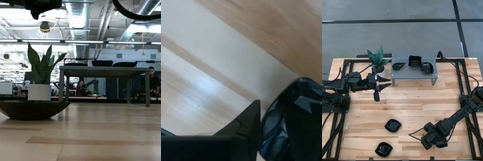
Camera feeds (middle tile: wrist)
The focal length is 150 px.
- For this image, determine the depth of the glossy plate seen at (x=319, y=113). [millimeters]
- 97 millimeters
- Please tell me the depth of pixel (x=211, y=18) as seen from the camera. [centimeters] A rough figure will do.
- 9 centimeters
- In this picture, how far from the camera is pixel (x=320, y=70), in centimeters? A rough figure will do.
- 9 centimeters
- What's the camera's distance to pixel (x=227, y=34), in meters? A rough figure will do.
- 0.10 meters
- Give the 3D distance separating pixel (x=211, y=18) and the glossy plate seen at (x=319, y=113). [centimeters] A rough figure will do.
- 10 centimeters
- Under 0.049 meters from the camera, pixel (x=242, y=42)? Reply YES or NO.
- NO
